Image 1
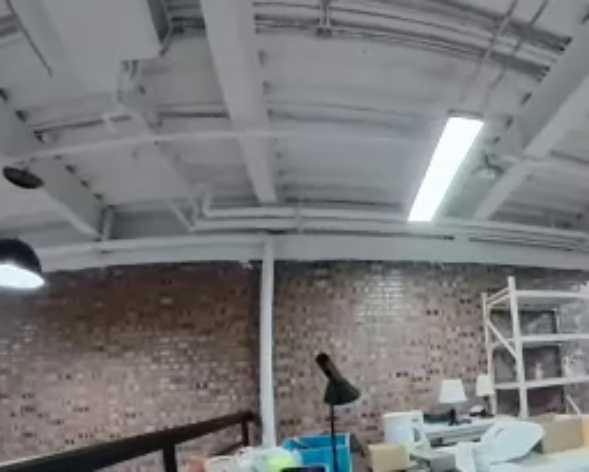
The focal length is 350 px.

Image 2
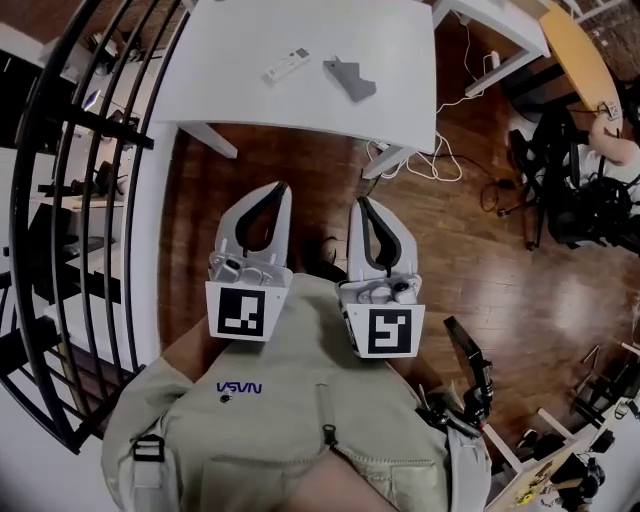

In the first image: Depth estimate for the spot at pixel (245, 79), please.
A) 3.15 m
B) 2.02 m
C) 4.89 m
B
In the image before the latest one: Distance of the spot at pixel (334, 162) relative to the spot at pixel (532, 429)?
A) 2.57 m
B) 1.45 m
A
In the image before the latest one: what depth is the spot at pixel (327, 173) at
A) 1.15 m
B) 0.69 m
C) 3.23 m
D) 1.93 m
C
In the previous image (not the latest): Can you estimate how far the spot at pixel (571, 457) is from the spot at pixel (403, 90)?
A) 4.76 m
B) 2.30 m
B
